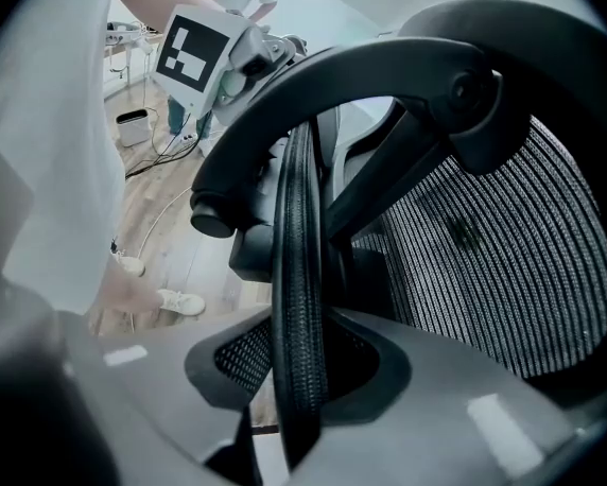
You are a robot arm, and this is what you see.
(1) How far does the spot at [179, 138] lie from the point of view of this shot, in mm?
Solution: 1094mm.
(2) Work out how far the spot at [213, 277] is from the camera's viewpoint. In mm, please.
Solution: 907mm.
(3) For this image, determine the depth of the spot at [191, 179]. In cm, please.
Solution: 104.9cm.
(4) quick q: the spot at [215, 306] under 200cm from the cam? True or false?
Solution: True.
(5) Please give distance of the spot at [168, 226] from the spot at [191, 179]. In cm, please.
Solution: 43.3cm.
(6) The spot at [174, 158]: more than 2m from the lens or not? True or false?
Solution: False.
